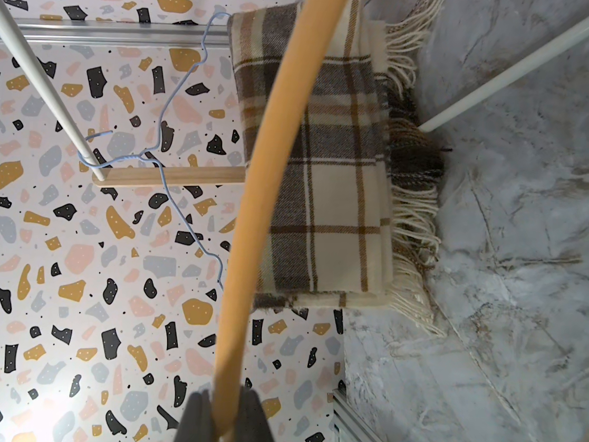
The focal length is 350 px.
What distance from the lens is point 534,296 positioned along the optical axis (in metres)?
0.392

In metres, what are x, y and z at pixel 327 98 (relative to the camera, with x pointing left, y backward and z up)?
(-0.038, -0.477, 0.149)

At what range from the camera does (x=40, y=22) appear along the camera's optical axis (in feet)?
1.882

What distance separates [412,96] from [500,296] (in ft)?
0.882

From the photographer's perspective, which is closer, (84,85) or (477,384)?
(477,384)

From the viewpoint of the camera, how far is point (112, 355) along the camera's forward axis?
680 millimetres

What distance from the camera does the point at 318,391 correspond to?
2.722ft

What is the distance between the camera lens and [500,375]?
438mm

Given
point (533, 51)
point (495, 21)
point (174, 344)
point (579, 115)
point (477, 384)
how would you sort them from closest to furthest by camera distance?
point (579, 115) < point (533, 51) < point (495, 21) < point (477, 384) < point (174, 344)

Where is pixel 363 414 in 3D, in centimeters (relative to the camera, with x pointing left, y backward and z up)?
(-12.0, -72.6, -34.2)

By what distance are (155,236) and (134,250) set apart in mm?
52

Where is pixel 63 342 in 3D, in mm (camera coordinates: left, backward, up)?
(468, -647, -231)

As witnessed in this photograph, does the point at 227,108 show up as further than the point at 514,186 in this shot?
Yes

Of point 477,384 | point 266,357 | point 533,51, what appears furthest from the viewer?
point 266,357

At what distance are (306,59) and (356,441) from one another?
2.665 feet

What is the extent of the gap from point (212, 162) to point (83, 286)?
0.359 m

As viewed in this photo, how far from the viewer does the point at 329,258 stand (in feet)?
1.511

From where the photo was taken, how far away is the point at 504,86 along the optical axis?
1.357 ft

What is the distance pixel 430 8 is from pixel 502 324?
0.368 m

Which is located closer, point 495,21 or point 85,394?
point 495,21

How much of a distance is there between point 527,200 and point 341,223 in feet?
0.594

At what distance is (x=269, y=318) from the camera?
2.587ft

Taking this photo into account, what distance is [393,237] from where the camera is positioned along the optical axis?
0.513 m
